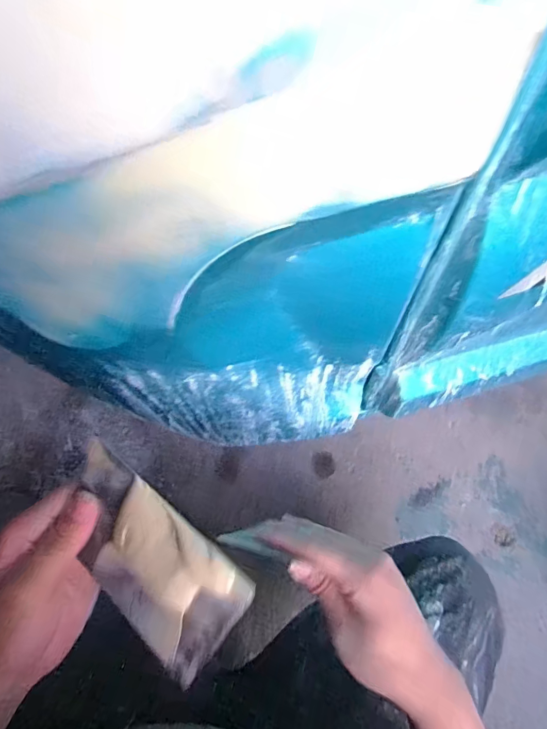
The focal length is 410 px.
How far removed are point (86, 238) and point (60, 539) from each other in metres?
0.190

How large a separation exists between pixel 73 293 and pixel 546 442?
1.070 metres

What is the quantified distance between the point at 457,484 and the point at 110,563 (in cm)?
84.6

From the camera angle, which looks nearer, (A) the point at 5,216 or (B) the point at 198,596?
(A) the point at 5,216

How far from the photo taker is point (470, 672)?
20.21 inches

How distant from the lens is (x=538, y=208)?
0.328 metres

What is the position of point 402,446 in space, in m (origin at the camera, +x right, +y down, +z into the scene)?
(0.307, 0.196, 0.985)

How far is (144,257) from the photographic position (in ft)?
0.797

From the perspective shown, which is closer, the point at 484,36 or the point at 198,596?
the point at 484,36

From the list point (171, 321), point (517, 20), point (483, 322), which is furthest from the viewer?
point (483, 322)

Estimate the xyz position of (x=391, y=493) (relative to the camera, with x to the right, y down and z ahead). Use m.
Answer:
(0.264, 0.289, 0.928)

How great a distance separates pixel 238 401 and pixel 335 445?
58.6 centimetres

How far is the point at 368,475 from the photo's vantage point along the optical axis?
3.111 ft

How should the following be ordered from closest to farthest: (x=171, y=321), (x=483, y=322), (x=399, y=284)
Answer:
(x=171, y=321) → (x=399, y=284) → (x=483, y=322)

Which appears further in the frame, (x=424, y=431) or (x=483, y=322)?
(x=424, y=431)

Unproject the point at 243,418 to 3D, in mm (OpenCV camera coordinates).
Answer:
(-37, 65, 499)

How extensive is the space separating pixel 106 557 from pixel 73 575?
2.3 cm

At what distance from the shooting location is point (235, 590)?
241 mm

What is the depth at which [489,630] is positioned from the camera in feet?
1.821

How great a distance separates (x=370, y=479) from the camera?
0.943 metres

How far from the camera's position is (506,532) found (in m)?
0.887

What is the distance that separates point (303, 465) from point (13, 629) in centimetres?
75.5

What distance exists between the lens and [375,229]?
300 mm
